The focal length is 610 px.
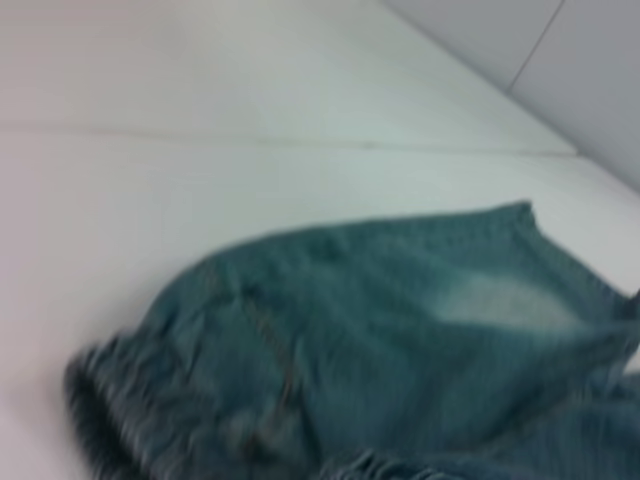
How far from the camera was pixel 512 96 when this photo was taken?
1.074m

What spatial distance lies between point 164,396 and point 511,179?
0.598 metres

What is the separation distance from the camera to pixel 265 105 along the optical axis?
0.654 metres

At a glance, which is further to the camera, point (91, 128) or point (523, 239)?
point (523, 239)

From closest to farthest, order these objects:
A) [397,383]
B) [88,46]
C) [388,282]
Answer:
1. [397,383]
2. [388,282]
3. [88,46]

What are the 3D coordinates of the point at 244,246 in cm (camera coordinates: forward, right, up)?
(41.3, -4.7, -0.3)

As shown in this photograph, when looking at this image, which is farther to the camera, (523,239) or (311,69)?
(311,69)

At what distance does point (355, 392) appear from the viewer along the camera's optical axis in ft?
1.134

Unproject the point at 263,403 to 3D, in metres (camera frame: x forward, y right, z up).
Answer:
(0.313, -0.026, -0.083)

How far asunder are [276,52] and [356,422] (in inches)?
23.54

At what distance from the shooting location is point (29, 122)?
45.5 centimetres

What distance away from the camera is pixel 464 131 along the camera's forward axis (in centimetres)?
85.8

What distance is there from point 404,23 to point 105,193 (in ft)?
3.156

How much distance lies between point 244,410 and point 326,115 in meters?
0.462

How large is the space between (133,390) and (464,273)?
32.1 centimetres

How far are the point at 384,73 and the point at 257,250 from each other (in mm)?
598

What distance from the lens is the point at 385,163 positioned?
2.160 ft

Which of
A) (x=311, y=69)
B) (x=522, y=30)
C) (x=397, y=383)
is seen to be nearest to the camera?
(x=397, y=383)

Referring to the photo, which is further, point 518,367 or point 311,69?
point 311,69

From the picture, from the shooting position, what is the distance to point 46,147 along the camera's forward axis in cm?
43.8

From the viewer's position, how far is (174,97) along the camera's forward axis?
582mm

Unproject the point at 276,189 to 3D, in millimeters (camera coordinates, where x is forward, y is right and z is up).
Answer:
(522, -32, 46)

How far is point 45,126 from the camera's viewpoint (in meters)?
0.458
